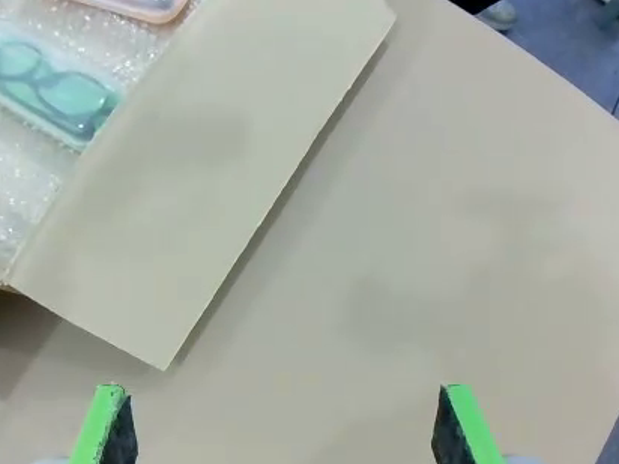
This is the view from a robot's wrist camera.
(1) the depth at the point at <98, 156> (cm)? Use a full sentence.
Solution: The range from the camera to the point at <98, 156> is 30.8 cm.
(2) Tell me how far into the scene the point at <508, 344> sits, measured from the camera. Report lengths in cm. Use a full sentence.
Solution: The range from the camera to the point at <508, 344> is 41.2 cm.
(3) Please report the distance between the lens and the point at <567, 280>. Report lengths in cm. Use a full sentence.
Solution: From the viewpoint of this photo, the point at <567, 280> is 43.0 cm away.
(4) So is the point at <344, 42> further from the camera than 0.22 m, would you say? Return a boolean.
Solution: True
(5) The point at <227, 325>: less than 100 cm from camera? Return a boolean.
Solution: True
